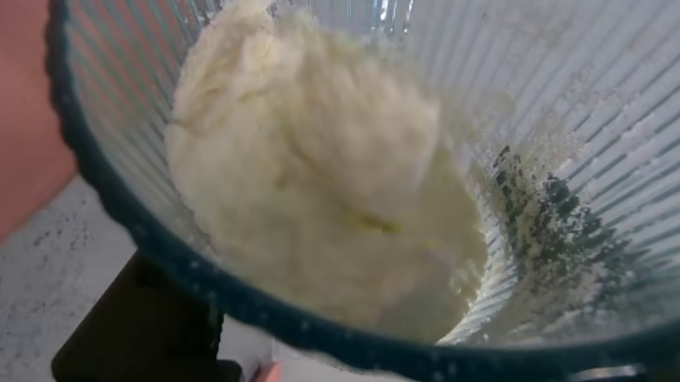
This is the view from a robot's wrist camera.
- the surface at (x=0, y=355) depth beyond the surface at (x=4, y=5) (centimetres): 5.0
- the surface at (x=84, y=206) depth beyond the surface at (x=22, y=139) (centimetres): 4.5
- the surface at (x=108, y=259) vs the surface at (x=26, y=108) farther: surface at (x=108, y=259)
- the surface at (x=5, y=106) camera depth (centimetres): 14.6
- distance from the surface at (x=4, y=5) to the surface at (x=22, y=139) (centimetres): 4.8
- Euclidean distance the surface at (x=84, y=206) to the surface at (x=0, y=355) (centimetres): 7.2
